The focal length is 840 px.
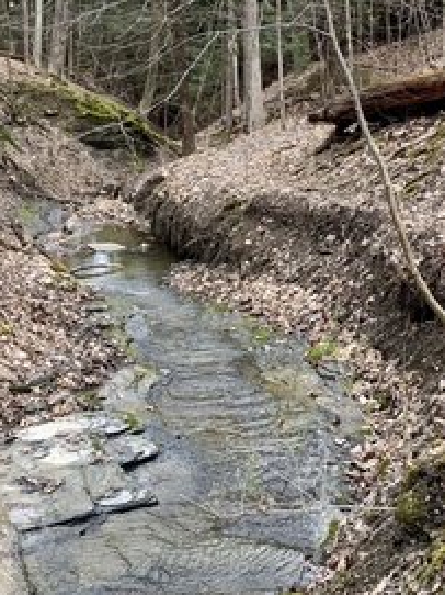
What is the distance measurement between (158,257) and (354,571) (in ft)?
36.8

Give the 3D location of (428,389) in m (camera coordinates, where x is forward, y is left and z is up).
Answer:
(7.44, -1.80, -0.79)

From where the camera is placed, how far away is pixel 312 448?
7.57 metres

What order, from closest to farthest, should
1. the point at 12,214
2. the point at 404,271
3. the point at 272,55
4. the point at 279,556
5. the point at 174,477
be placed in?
the point at 279,556
the point at 174,477
the point at 404,271
the point at 12,214
the point at 272,55

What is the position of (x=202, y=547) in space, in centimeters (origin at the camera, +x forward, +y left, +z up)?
(638, 14, -181)

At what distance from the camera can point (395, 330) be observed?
8.88 m

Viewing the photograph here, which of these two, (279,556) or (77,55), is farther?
(77,55)

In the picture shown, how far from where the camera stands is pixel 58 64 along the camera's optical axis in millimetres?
26383

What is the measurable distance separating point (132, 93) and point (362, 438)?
1166 inches

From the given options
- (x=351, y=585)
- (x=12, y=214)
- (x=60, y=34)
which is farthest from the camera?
(x=60, y=34)

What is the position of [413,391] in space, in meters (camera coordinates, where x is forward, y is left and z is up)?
(7.64, -1.72, -0.83)

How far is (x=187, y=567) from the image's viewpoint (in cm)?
614

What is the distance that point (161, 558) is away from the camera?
247 inches

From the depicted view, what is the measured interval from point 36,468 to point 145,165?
1918cm

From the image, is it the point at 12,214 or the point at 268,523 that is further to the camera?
the point at 12,214

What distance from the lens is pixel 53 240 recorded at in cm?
1620

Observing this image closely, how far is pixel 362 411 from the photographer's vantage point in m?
7.98

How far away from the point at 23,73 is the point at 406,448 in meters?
21.8

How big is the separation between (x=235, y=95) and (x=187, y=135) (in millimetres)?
4191

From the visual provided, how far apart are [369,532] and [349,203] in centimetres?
693

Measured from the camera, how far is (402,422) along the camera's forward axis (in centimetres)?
727

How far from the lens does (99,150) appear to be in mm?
25390

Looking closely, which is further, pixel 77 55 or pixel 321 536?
pixel 77 55
